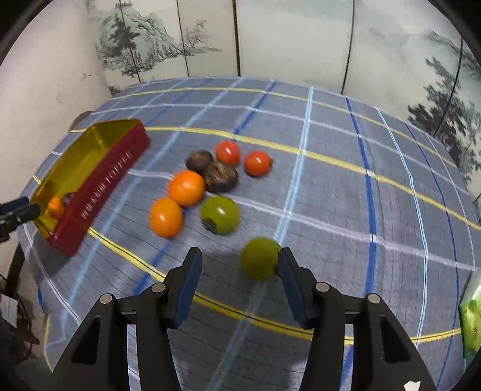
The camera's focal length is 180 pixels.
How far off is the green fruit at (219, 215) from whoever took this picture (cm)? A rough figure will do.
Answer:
It's about 16 cm away.
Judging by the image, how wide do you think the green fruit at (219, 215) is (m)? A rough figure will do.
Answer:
Best guess: 0.04 m.
